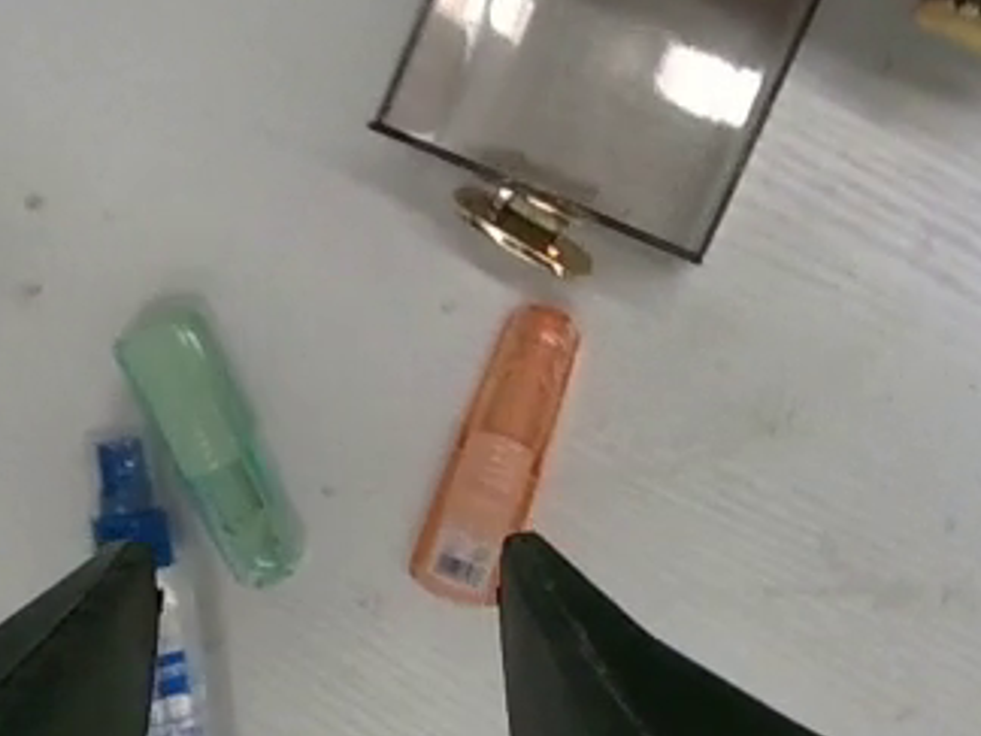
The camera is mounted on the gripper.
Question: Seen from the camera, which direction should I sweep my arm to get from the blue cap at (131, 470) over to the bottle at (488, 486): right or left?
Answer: right

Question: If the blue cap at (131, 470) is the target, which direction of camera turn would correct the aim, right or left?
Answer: left

